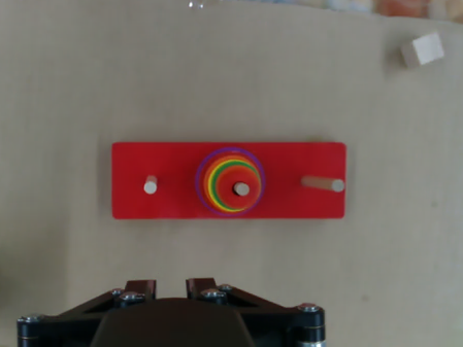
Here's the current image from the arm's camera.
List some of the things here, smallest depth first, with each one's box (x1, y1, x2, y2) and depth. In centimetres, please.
colorful stacking ring: [196, 147, 264, 216]; 31.1 cm
red peg board: [111, 142, 346, 219]; 34.3 cm
small wooden block: [401, 32, 444, 68]; 34.7 cm

